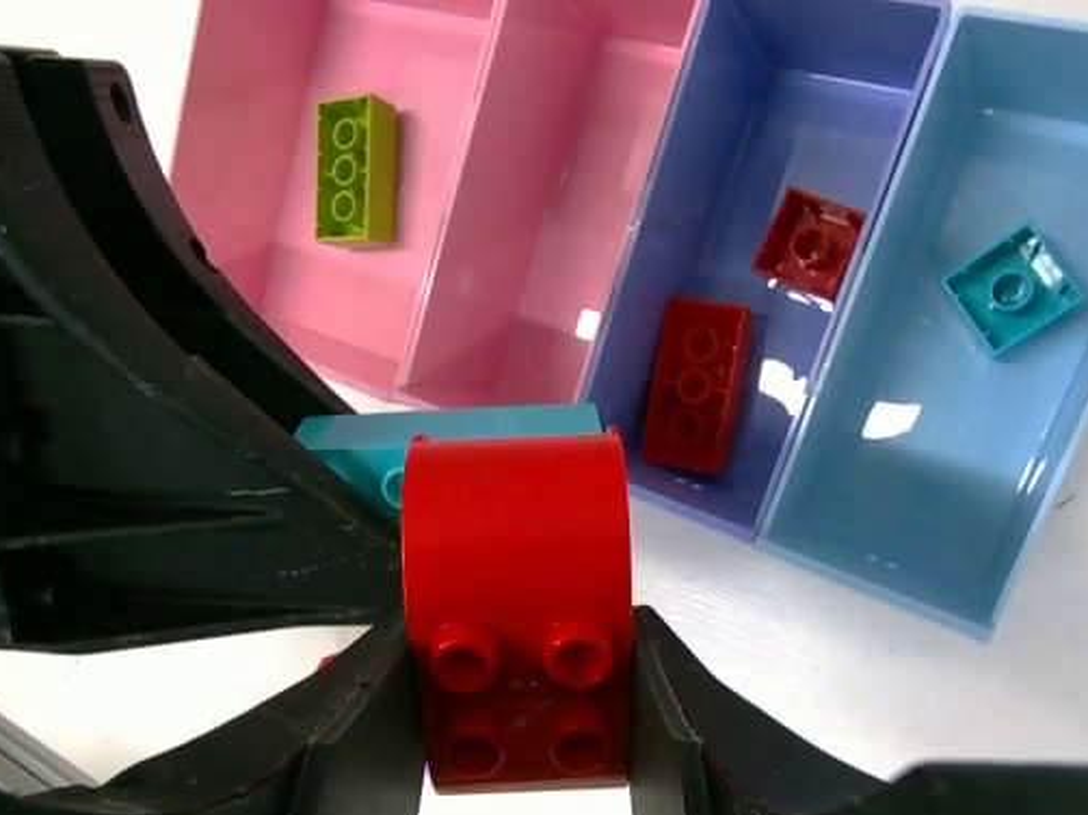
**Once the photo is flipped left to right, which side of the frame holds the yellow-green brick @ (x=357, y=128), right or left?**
right

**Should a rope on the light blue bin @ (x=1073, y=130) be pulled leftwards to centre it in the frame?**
yes

